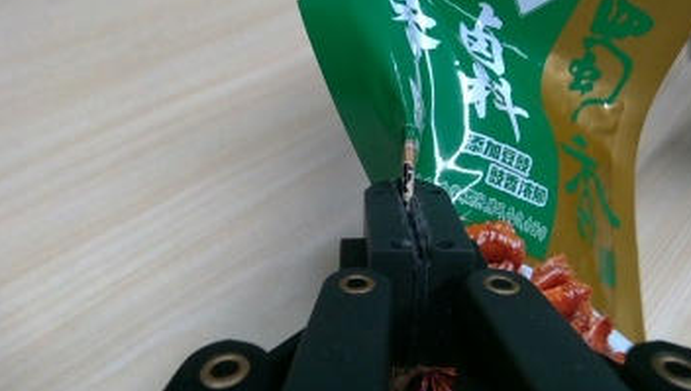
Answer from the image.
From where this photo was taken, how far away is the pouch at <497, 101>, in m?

0.133

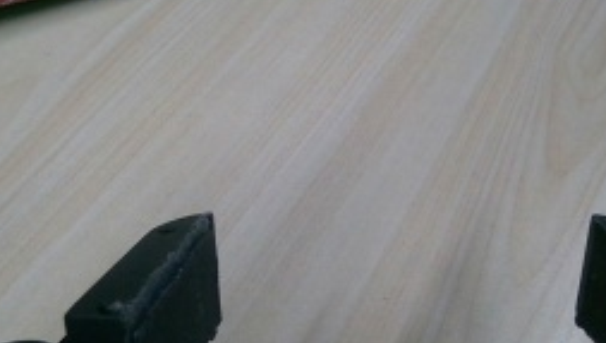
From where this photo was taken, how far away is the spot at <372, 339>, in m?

0.134

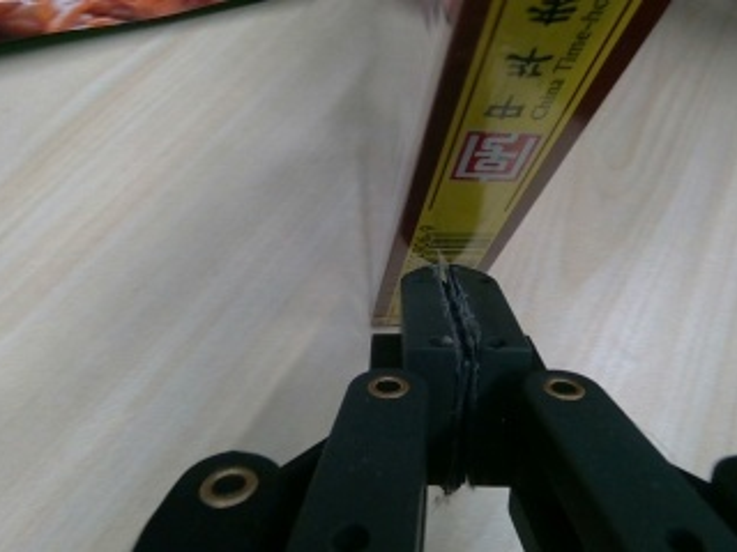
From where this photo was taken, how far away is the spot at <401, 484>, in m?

0.054

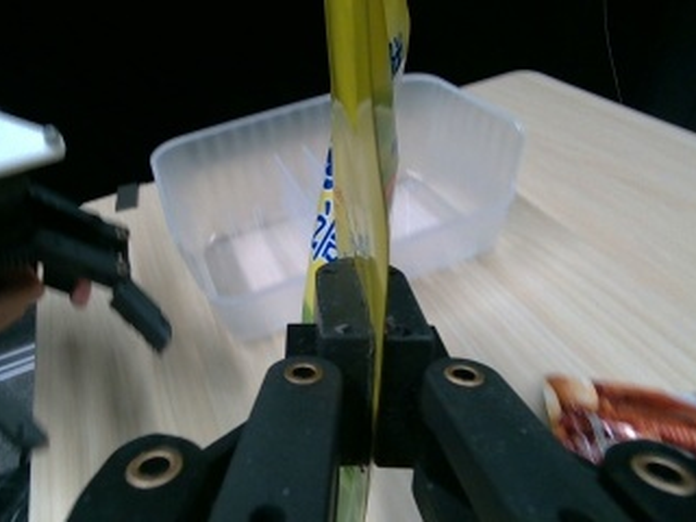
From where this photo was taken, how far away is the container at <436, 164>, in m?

0.419

